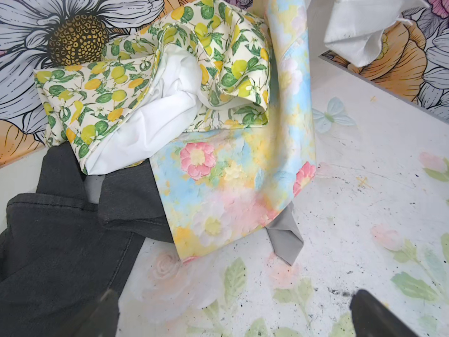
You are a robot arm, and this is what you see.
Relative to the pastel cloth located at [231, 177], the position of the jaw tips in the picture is lower.
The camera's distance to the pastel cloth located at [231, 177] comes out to 31 cm.
